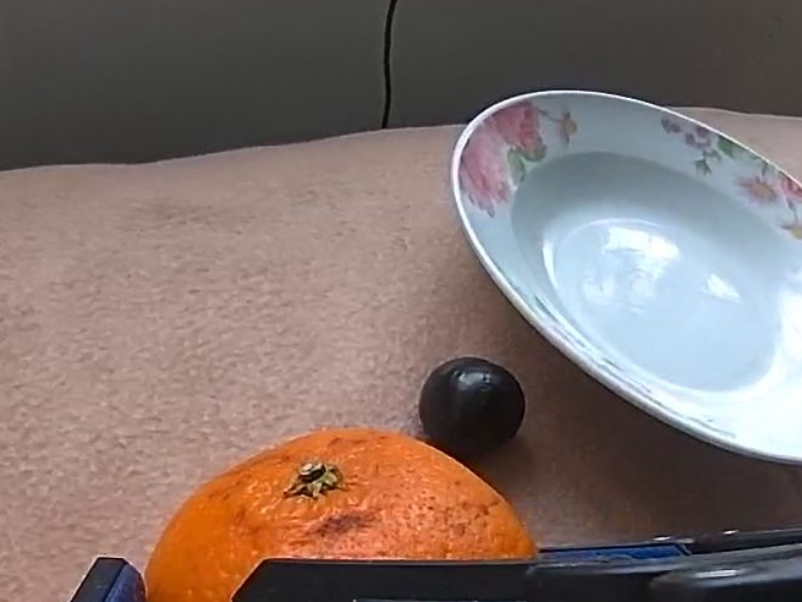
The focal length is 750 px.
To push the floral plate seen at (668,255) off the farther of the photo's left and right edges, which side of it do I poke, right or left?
right
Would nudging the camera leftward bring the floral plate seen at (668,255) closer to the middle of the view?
no
